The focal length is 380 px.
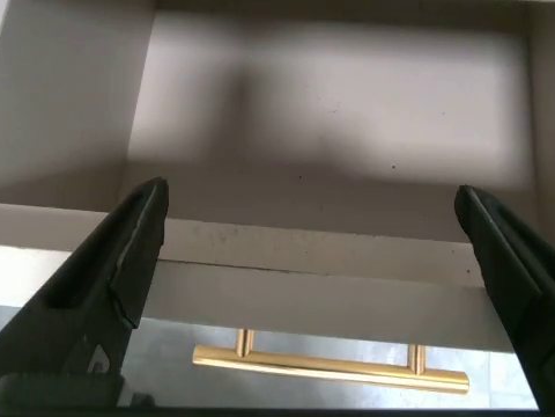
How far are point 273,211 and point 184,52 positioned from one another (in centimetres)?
16.0

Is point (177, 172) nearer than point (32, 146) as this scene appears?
No

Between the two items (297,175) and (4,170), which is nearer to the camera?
(4,170)

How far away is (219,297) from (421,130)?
240 millimetres

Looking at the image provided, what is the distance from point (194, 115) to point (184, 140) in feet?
0.078

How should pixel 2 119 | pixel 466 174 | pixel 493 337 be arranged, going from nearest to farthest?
1. pixel 493 337
2. pixel 2 119
3. pixel 466 174

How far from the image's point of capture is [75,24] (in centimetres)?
22.5

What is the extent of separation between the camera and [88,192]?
0.246 m

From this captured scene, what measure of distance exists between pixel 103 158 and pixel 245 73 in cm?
13.3

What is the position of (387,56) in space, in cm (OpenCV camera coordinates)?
(9.3, -12.9, 31.5)

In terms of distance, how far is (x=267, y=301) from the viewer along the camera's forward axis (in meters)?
0.128

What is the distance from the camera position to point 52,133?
20.9 centimetres

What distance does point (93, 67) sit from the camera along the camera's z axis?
0.808 ft

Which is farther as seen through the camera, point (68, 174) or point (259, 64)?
point (259, 64)

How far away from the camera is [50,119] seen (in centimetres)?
20.7

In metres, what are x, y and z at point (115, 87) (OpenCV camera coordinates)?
(-0.117, -0.087, 0.274)

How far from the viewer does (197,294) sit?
5.08 inches

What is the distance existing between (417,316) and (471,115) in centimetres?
23.8

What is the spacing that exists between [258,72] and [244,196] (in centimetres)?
10.9

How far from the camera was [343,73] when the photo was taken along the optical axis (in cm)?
31.5

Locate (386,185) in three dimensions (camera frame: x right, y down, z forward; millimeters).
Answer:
(85, -18, 290)

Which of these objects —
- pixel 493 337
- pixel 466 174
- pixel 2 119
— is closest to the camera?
pixel 493 337

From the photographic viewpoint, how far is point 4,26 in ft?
0.578
